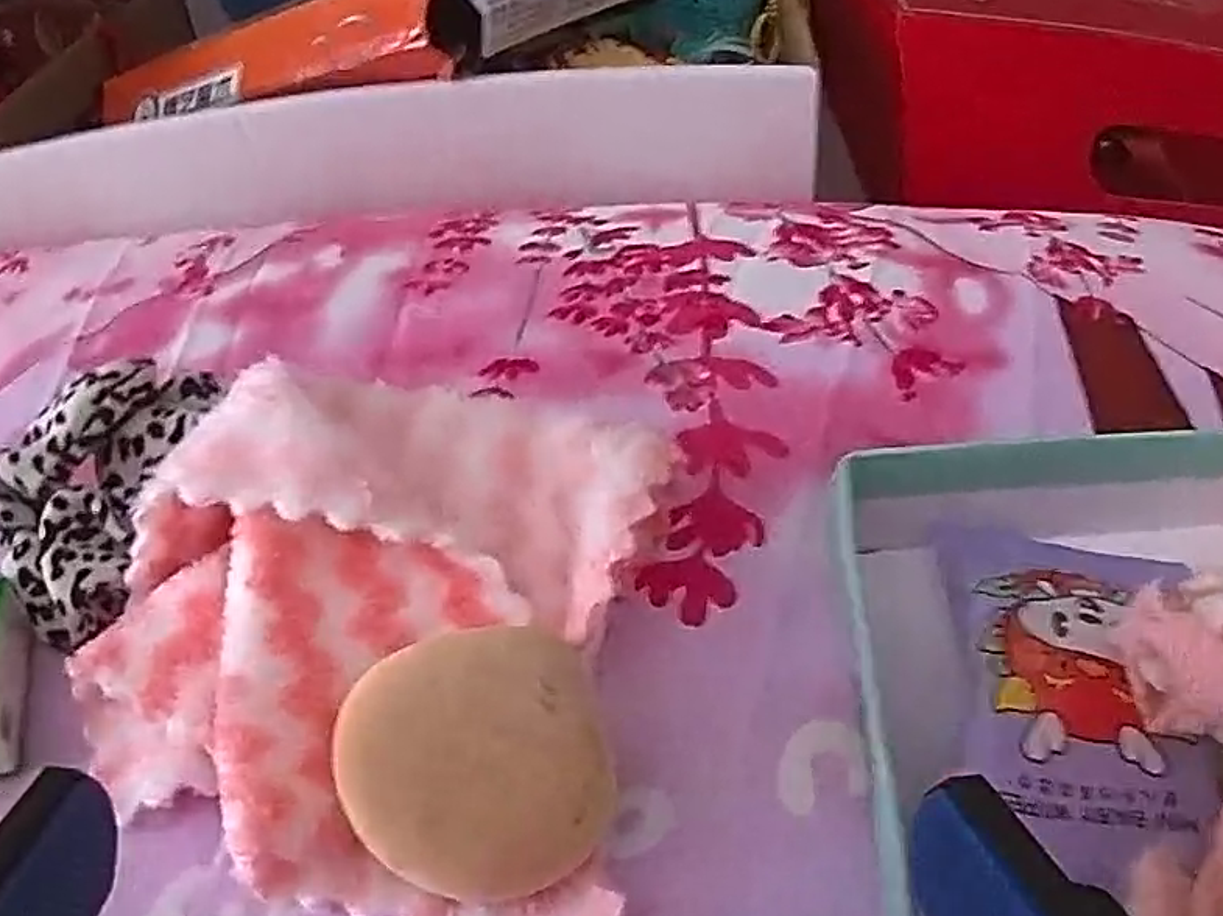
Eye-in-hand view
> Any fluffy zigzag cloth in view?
Yes.
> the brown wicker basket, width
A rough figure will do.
Not in this picture.
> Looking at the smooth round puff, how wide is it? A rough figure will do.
5 centimetres.
